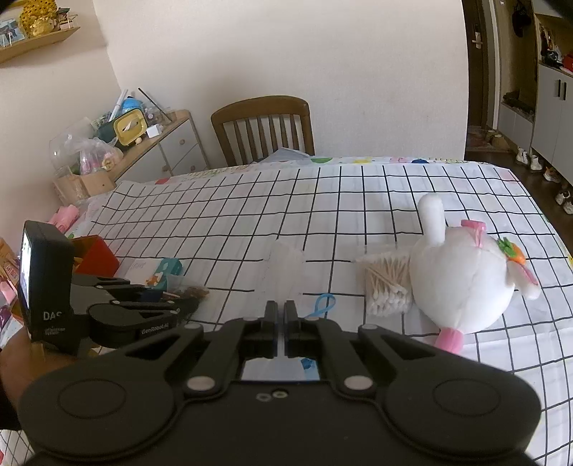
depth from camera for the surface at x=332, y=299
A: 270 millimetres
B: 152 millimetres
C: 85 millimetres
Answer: A: 270 millimetres
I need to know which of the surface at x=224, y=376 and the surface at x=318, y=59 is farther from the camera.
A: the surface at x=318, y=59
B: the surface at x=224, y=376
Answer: A: the surface at x=318, y=59
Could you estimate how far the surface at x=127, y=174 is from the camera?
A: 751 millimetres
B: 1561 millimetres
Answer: A: 751 millimetres
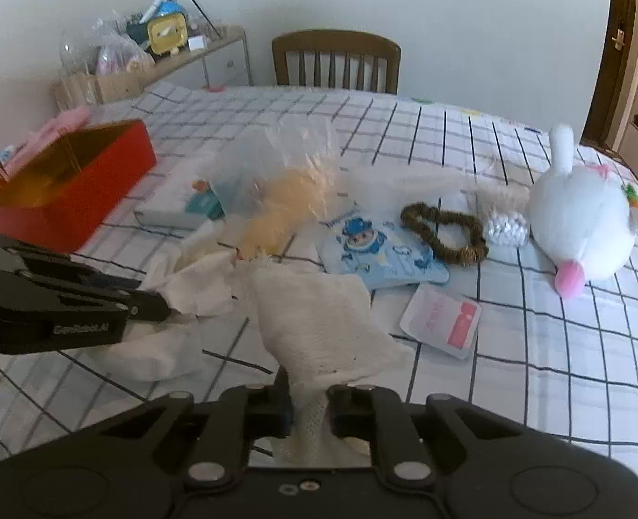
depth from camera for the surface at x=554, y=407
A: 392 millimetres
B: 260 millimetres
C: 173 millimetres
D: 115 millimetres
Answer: C: 173 millimetres
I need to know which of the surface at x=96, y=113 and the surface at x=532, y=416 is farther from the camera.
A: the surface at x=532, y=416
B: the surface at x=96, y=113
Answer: B: the surface at x=96, y=113
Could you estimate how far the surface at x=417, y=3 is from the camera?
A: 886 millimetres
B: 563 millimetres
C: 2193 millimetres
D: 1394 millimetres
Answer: A: 886 millimetres
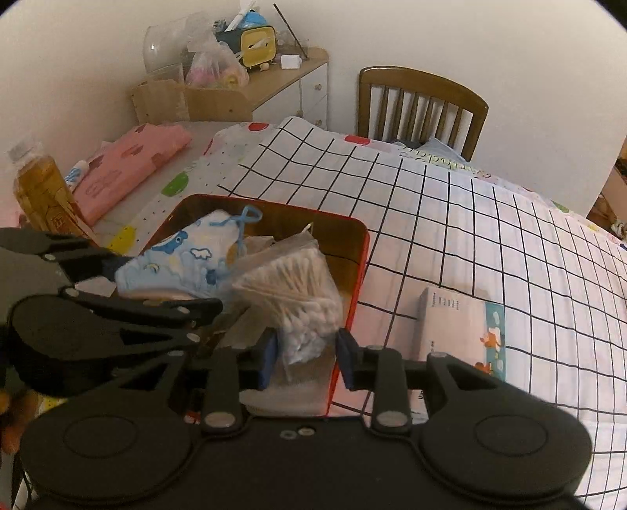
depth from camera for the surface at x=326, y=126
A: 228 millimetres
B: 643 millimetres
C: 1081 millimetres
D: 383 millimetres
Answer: C: 1081 millimetres
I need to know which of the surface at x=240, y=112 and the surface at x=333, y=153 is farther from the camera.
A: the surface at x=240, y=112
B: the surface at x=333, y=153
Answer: A: the surface at x=240, y=112
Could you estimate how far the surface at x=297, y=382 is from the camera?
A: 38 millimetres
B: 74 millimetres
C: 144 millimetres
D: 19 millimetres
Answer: C: 144 millimetres
